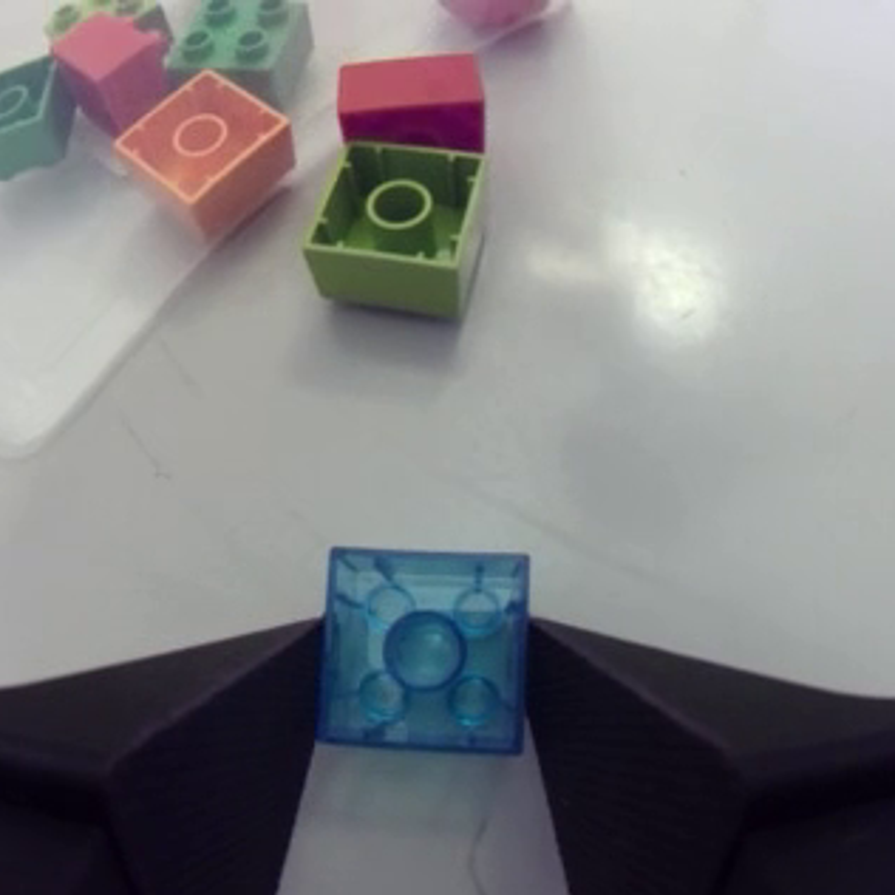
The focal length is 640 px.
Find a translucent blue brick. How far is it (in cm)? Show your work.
Pixel: (423, 678)
Endpoints: (419, 750), (427, 554)
Apparent size = √((427 - 419)² + (750 - 554)²) = 196 px
Real size ≈ 3.4 cm
Distance = focal length · real size / apparent size = 640 · 3.4 / 196 = 11.1 cm
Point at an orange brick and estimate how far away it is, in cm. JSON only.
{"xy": [208, 145], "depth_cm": 13.3}
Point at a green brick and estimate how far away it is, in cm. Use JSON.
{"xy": [397, 227], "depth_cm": 12.1}
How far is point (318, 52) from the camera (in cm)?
17.3
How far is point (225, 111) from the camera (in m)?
0.14
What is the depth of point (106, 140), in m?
0.17
